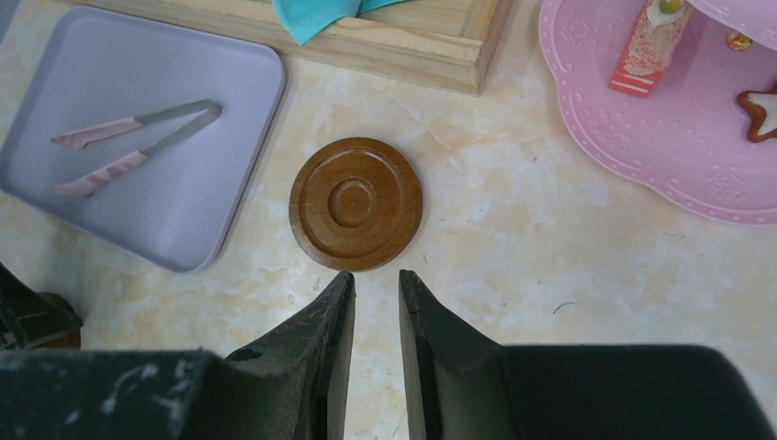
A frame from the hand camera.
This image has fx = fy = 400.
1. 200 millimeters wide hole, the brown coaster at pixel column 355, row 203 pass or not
Yes.
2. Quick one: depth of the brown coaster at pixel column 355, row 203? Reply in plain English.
Close to 320 millimeters.
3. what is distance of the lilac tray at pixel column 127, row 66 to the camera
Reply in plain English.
Roughly 414 millimeters from the viewpoint.
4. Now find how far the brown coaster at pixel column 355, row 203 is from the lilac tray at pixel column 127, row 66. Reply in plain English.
They're about 306 millimeters apart.
